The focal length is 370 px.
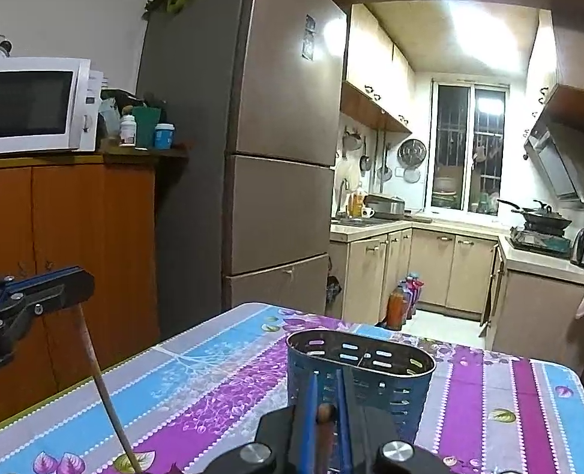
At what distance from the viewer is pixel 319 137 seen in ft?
4.342

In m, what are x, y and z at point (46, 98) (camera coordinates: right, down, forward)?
(-0.598, -0.359, 0.706)

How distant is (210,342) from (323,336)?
13.21 inches

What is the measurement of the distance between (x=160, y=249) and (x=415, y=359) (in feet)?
3.462

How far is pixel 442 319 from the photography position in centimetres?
291.2

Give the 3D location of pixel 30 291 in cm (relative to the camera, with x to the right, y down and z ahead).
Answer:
(-13.3, 2.1, 15.1)

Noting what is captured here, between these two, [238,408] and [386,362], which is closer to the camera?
[386,362]

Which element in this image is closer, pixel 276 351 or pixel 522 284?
pixel 276 351

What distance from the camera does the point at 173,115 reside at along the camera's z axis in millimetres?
1166

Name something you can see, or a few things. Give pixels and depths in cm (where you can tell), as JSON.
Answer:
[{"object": "white microwave", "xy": [22, 106]}, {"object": "orange cupboard", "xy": [24, 244], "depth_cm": 72.6}, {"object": "tall grey fridge", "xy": [259, 135], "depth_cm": 105.7}]

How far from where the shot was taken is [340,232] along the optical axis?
1.952m

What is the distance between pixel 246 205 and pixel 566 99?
1.656m

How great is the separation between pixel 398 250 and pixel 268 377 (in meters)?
2.374

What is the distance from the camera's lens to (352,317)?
2.079 m

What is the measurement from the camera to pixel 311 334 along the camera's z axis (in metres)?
0.400

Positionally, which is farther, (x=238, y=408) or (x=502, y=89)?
(x=502, y=89)

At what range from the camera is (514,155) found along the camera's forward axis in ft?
9.898

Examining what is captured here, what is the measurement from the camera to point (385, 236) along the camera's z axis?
2434 mm
